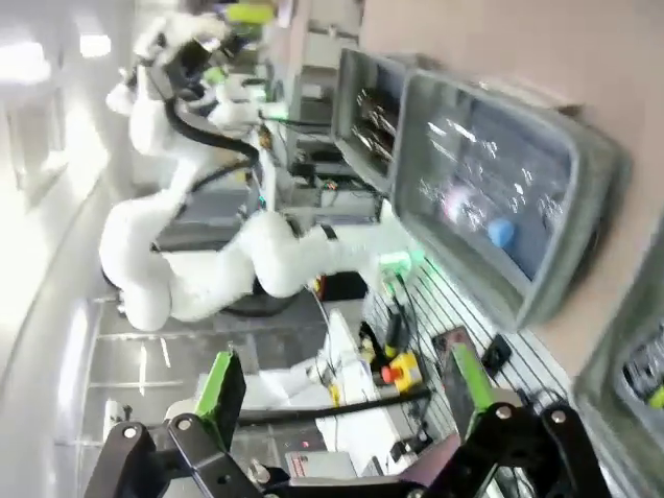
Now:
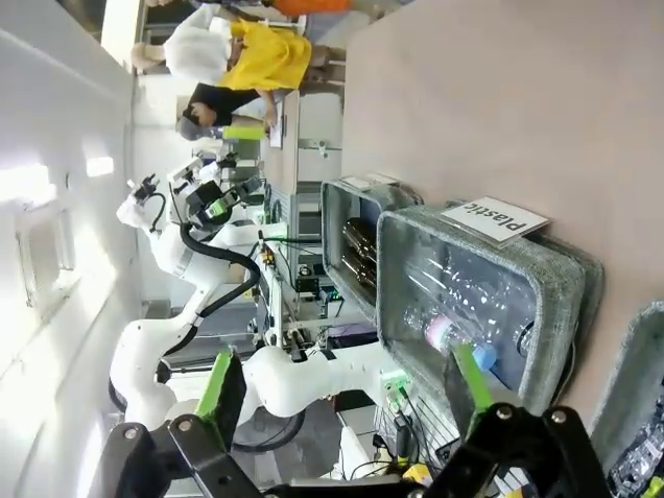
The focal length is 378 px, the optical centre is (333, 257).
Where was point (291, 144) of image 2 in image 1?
[301, 23]
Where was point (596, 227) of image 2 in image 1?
[632, 115]
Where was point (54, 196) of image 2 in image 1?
[48, 75]
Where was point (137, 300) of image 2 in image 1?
[127, 183]
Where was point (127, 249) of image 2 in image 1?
[119, 131]
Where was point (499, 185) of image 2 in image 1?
[534, 63]
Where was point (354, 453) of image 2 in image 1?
[342, 339]
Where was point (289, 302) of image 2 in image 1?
[283, 188]
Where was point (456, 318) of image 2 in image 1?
[476, 191]
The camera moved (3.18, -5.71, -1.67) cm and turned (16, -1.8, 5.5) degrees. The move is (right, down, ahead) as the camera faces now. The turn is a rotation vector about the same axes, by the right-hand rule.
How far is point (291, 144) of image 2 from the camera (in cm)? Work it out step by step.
Same point in image 1: (301, 23)
Lens distortion: too large to triangulate
Depth ≈ 210.0 cm
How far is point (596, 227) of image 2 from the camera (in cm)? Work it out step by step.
Same point in image 1: (632, 115)
Lens distortion: too large to triangulate
Depth ≈ 29.8 cm
